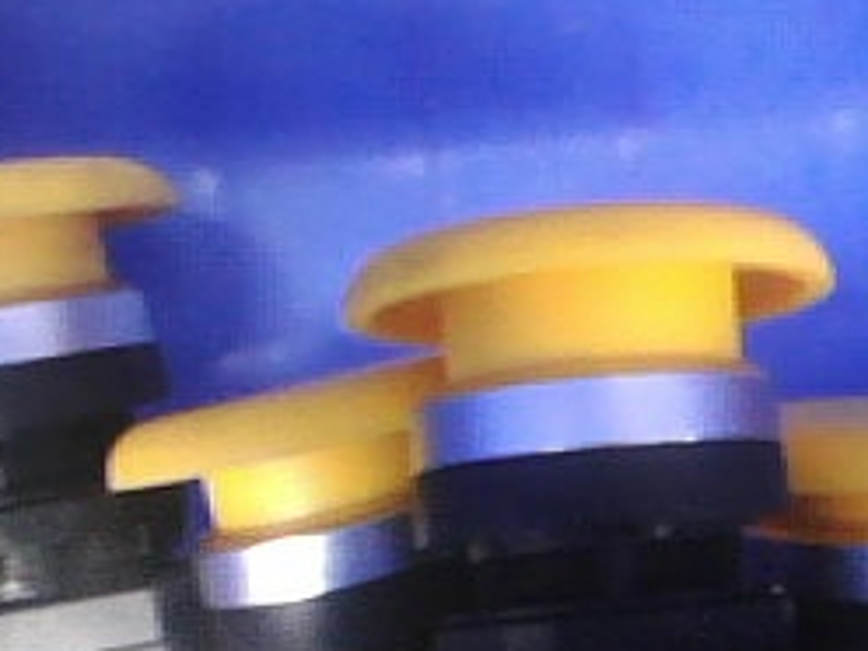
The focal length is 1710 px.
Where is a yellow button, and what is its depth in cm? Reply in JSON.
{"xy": [572, 288], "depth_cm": 12.4}
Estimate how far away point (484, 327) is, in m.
0.127
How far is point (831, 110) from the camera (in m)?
0.171
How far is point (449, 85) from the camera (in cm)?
17.5
